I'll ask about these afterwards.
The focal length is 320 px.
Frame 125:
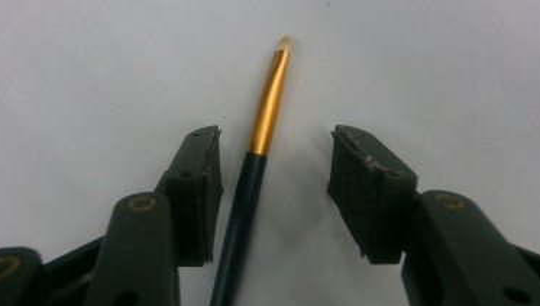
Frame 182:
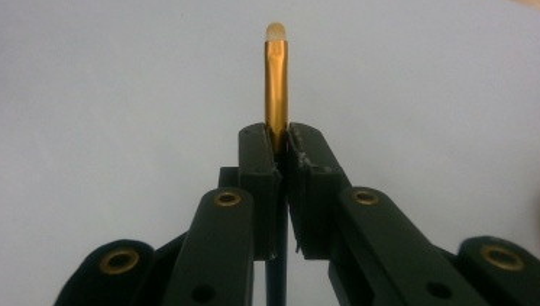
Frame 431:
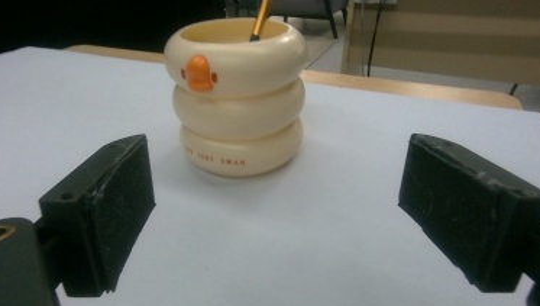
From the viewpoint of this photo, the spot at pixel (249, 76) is 19.7cm away.
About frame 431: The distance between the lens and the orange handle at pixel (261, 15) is 23.7cm.
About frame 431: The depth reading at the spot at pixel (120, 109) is 34.6cm.
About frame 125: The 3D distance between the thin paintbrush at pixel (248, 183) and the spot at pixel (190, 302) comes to 4.8cm.
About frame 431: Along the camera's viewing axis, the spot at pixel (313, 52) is 283.5cm out.
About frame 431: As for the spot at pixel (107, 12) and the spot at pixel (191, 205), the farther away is the spot at pixel (107, 12).
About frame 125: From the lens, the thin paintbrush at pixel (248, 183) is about 10.4cm away.
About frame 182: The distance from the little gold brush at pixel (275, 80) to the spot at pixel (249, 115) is 11.4cm.
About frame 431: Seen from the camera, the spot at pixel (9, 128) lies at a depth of 31.6cm.
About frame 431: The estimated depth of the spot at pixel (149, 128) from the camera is 30.9cm.
